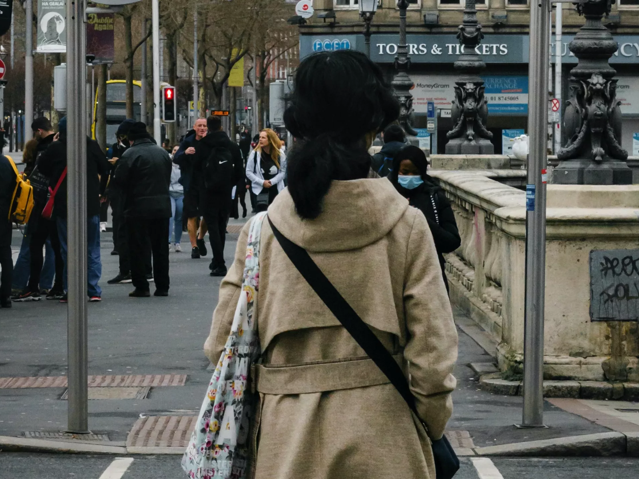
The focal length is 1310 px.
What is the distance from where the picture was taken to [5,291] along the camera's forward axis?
44.7 feet

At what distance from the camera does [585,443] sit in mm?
7107

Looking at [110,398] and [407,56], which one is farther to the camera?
[407,56]

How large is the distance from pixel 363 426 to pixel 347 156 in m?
0.68

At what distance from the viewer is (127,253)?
16192mm

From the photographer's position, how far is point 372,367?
328cm

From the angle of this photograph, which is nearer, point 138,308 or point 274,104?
point 138,308

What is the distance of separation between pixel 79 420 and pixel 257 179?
10442 mm

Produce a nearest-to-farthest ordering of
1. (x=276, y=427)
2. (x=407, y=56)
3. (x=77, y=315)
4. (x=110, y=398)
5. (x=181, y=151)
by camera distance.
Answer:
(x=276, y=427)
(x=77, y=315)
(x=110, y=398)
(x=181, y=151)
(x=407, y=56)

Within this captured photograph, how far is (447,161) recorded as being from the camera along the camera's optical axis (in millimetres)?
18882

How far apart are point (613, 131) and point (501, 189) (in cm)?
137

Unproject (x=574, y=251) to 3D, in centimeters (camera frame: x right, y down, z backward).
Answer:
(171, 8, -885)

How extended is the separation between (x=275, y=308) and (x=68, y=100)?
14.0 ft

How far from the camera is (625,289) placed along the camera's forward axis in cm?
886

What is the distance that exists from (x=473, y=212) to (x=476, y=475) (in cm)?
677

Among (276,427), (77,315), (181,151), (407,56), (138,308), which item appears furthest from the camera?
(407,56)

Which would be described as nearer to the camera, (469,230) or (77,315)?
(77,315)

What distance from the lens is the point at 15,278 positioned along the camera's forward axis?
14618 millimetres

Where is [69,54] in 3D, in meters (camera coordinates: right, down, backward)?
(-1.40, -1.04, -7.31)

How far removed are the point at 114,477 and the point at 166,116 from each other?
93.9 ft

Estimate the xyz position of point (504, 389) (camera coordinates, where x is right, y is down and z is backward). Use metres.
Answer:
(1.25, 1.01, -8.85)

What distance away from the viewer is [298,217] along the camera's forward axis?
332 cm

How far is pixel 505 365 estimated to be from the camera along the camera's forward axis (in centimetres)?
921
